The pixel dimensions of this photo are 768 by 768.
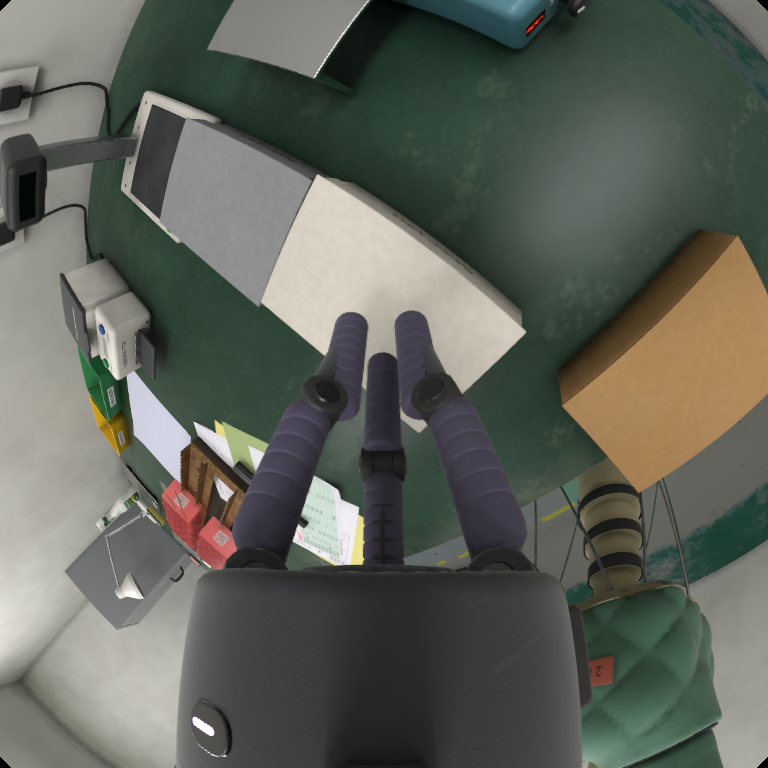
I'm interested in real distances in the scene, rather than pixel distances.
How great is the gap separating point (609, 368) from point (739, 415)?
0.372 feet

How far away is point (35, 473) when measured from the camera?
0.55 m

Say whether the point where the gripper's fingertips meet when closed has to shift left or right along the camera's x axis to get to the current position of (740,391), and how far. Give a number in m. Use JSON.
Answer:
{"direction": "right", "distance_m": 0.221}

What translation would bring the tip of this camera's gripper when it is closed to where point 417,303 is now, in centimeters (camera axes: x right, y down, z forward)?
(2.0, -3.3, 4.8)

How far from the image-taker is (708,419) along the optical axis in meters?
0.13

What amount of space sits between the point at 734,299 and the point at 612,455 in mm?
126

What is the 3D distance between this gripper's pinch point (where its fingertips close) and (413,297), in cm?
6.2

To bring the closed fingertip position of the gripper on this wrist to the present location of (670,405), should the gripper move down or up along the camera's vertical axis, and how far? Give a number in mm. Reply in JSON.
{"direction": "down", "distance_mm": 25}

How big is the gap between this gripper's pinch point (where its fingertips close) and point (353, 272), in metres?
0.08

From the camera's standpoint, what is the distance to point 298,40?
10.6 centimetres

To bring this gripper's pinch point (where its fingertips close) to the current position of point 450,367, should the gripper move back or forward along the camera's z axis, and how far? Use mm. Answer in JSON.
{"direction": "forward", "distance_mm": 60}

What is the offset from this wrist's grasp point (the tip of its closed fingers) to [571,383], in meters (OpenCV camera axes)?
(0.117, 0.012, 0.047)

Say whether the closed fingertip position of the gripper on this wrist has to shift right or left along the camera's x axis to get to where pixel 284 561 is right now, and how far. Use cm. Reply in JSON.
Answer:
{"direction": "left", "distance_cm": 2.0}

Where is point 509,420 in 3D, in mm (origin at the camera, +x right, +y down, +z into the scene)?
(100, 29, 243)

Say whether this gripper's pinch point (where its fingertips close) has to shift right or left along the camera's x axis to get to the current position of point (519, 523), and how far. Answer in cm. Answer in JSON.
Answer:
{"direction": "right", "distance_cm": 2.8}

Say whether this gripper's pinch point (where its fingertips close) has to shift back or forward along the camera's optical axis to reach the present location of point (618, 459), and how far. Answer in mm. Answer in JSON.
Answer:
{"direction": "forward", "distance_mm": 40}

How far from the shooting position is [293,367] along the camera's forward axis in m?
0.31

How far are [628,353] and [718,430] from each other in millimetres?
98

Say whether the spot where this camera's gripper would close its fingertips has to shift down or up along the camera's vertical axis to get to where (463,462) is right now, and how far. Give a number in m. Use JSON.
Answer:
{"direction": "down", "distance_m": 0.030}

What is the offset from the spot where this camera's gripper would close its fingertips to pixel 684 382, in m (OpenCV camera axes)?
(0.175, 0.011, 0.000)
